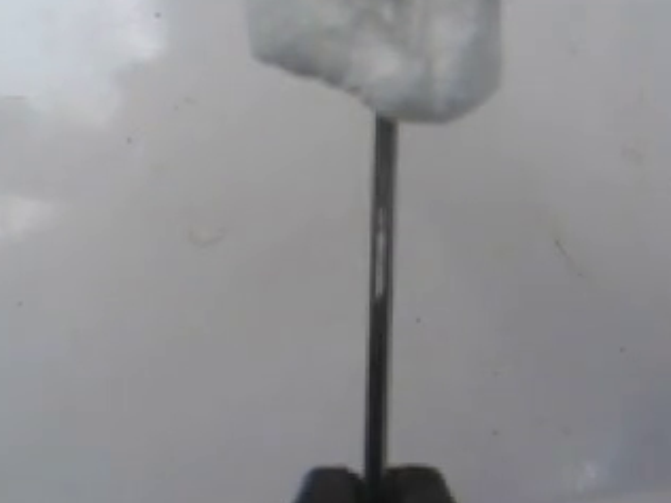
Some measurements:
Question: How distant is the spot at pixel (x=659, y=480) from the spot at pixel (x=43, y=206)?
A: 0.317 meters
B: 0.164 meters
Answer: B

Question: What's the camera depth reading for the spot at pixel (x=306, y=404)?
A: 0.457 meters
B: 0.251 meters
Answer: B

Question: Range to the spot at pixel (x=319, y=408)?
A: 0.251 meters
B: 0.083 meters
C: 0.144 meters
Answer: A

